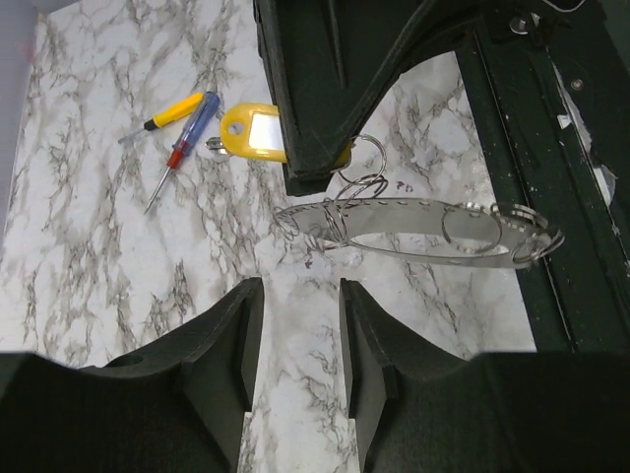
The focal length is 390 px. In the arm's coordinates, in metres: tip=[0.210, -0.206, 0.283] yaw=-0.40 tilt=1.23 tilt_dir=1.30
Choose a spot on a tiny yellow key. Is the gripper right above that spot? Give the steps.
Tiny yellow key: pixel (250, 130)
Going straight down, the gripper lands at: (396, 343)
Gap right in the image ≈ -0.007 m
Gap up in the image ≈ 0.051 m
Image right, in the arm's axes = (cos(yaw), sin(yaw)) = (cos(-0.40), sin(-0.40)) = (0.921, -0.389)
Image up, in the arm's axes = (-sin(yaw), cos(yaw)) = (0.389, 0.921)
Move = gap right · image right + gap up · image up = -0.007 · (0.921, -0.389) + 0.051 · (0.389, 0.921) = (0.013, 0.050) m
Goal = tip + move = (0.210, -0.206) + (0.013, 0.050) = (0.223, -0.156) m
Length of the move = √(0.013² + 0.050²) = 0.052 m
Lined up (within 0.02 m)? 0.052 ≥ 0.02, so no
